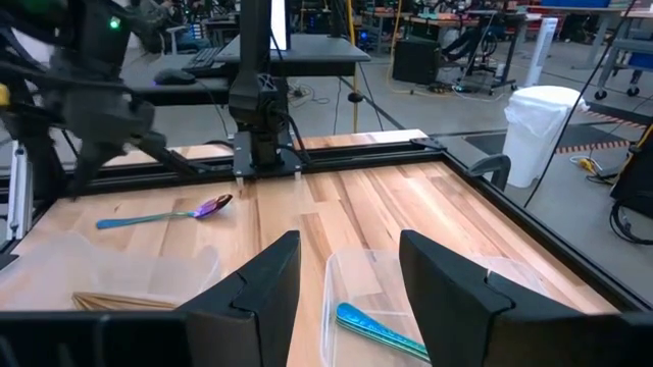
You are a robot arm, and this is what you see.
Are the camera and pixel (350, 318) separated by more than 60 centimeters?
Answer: no
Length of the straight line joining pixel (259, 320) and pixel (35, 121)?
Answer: about 64.7 centimeters
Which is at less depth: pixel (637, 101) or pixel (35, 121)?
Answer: pixel (35, 121)
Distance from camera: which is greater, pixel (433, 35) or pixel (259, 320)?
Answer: pixel (433, 35)
